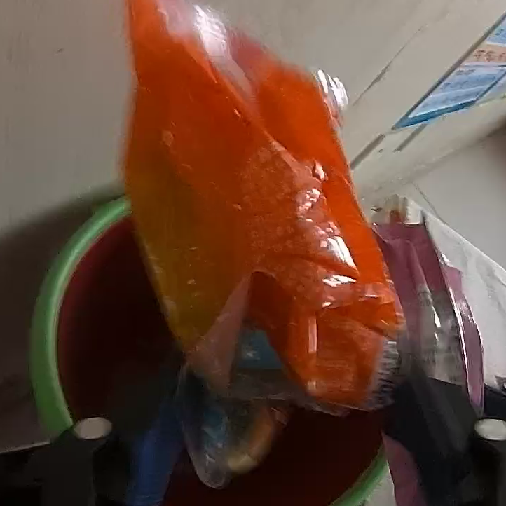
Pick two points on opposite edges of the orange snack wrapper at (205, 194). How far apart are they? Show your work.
True span ≈ 5.5 cm
Edge pixels: (131, 218), (343, 151)
Span in the image = √((343 − 131)² + (218 − 151)²) = 222 px
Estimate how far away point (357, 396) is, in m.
0.092
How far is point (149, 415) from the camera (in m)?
0.080
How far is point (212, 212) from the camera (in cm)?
9.4
